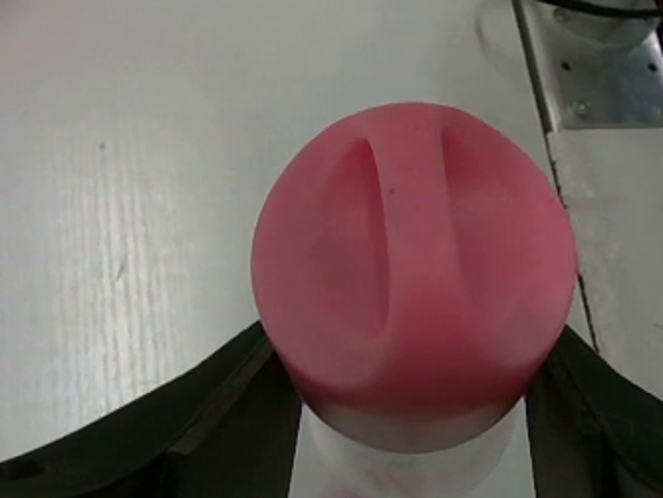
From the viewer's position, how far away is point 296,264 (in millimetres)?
99

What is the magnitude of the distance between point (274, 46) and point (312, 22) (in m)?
0.028

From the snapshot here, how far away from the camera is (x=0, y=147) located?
38.9 centimetres

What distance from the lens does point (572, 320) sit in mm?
401

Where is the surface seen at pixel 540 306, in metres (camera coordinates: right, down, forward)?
(0.026, 0.007, 0.096)

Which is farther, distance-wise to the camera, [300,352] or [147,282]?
[147,282]

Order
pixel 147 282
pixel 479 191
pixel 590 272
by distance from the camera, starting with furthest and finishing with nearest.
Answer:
pixel 590 272, pixel 147 282, pixel 479 191

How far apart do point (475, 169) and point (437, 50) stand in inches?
14.47

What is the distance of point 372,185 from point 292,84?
1.114ft

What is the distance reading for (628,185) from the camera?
43.4 cm

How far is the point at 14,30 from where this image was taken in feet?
1.348

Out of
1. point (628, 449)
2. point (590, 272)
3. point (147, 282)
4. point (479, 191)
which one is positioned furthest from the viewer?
point (590, 272)

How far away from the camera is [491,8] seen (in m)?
0.467

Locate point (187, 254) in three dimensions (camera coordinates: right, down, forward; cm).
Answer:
(-6.7, 0.3, 38.4)

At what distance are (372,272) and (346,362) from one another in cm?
1.1

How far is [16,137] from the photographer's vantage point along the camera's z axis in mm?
392

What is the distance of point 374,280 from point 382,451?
29 mm

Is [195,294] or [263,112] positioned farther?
[263,112]

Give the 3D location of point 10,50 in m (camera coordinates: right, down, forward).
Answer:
(-0.157, -0.098, 0.407)

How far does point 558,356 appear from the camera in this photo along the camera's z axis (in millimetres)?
112

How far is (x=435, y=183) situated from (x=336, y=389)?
27 mm

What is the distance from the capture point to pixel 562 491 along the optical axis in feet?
0.319

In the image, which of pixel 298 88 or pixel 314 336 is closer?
pixel 314 336
